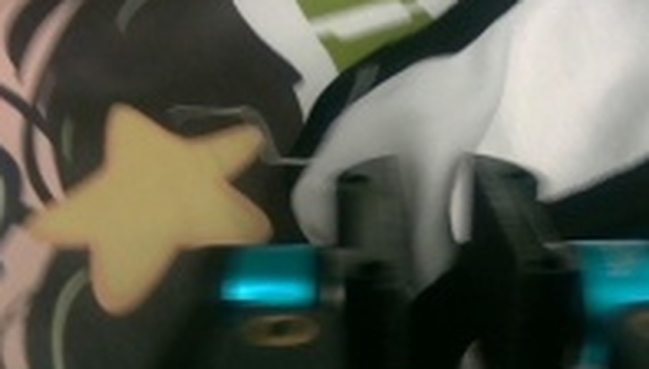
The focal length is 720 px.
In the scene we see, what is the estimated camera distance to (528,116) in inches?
5.26

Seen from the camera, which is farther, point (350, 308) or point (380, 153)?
point (380, 153)

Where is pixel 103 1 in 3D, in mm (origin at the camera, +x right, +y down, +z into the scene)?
(-41, -34, 137)

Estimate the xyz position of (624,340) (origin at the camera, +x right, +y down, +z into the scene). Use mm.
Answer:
(29, 15, 66)

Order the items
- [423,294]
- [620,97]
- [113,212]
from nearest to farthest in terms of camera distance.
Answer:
[423,294] < [113,212] < [620,97]

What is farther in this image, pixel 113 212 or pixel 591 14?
pixel 591 14

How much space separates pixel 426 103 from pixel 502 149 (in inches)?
0.60

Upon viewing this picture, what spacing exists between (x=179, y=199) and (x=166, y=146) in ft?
0.035

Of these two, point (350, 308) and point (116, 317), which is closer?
point (350, 308)

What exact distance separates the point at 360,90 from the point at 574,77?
0.047m

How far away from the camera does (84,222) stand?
0.113 m

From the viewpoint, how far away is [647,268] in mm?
78

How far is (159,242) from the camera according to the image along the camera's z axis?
113mm

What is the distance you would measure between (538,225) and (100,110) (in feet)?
0.256

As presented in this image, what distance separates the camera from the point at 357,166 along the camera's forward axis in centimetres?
10.1

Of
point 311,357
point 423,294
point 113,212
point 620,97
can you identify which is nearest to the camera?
point 311,357

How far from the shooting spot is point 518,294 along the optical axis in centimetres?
7.4

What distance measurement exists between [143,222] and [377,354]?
0.174 feet

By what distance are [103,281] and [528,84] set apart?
0.086 metres

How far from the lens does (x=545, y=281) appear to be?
0.239ft

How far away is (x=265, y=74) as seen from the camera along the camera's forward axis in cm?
13.3

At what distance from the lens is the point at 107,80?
5.03 inches

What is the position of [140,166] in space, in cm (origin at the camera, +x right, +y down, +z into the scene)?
(-3.0, -0.3, 12.0)
